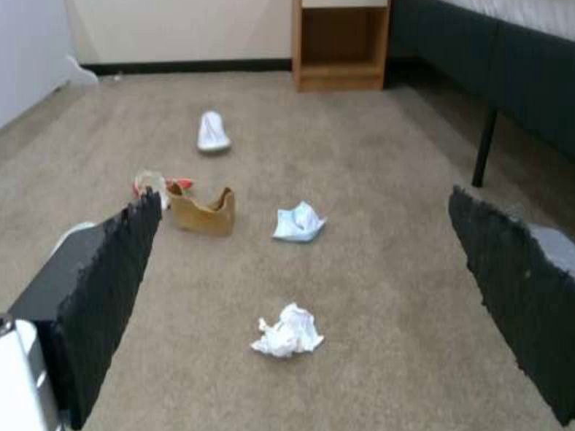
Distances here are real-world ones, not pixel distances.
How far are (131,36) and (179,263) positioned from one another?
1.375m

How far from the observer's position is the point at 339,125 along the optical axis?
1.336 m

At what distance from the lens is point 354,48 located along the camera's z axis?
1.708 m

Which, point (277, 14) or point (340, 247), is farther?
point (277, 14)

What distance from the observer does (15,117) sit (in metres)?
1.336

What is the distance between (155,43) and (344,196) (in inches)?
51.91

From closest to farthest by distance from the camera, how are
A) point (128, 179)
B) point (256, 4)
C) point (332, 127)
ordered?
point (128, 179)
point (332, 127)
point (256, 4)

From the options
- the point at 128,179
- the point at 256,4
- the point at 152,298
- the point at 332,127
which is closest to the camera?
the point at 152,298

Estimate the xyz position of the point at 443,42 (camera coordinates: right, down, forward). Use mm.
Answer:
(500, -418, 1143)

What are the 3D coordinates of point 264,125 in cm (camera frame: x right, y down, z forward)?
(-8.7, -25.4, 133.5)

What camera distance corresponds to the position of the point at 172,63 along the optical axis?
71.97 inches

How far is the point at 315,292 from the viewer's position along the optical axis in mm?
717

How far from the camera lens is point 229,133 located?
1277 mm

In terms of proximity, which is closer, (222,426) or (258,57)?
(222,426)

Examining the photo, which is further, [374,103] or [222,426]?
[374,103]

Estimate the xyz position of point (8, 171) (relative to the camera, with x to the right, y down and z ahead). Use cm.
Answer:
(-86.1, -10.3, 106.7)

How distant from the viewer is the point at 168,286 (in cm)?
72.1

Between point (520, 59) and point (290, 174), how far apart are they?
608 millimetres

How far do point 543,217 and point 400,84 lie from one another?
36.93 inches

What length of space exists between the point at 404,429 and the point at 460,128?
1.033 meters

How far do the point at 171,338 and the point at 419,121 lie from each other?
3.666 feet

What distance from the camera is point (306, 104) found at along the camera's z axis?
4.899ft

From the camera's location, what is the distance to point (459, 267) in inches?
30.34
